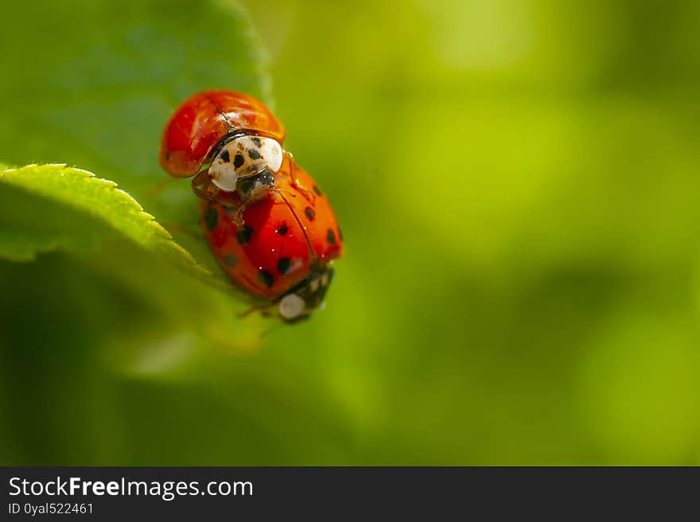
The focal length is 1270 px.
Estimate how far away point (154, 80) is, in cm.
5.7
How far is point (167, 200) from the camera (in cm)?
5.7
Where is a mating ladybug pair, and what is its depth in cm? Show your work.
Pixel: (254, 202)
Edges: (195, 95), (314, 310)
Size in the image = √((314 − 195)² + (310 − 95)²) = 246 px
Physical size ≈ 1.1 cm
Depth = focal length × physical size ÷ size in the image = 1270 × 1.1 ÷ 246 = 5.7 cm
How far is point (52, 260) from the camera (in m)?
0.062
